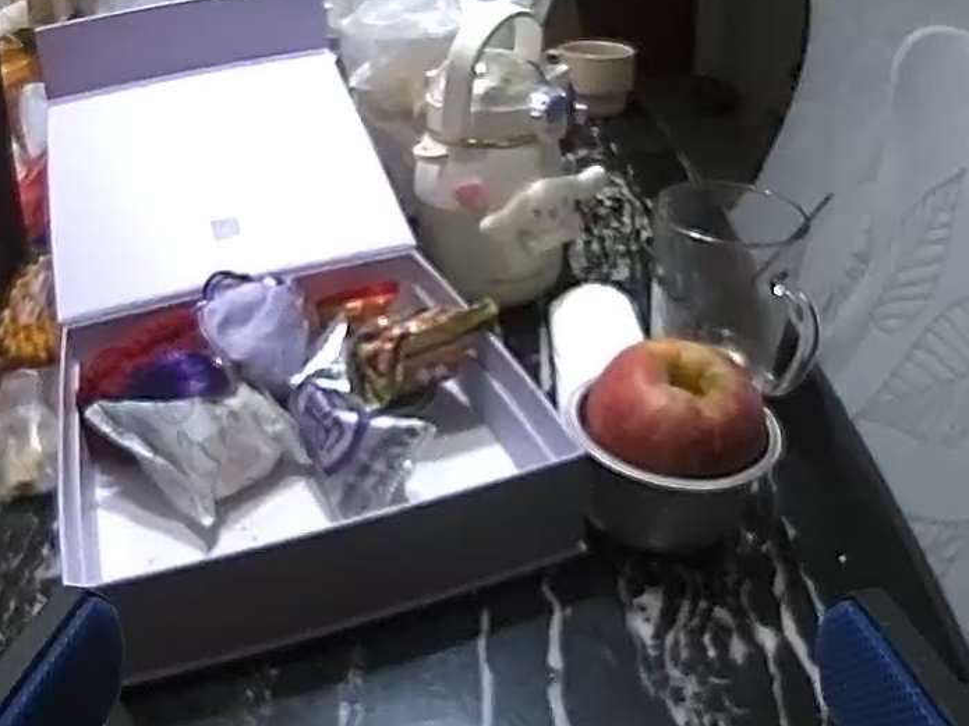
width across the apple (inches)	3.1
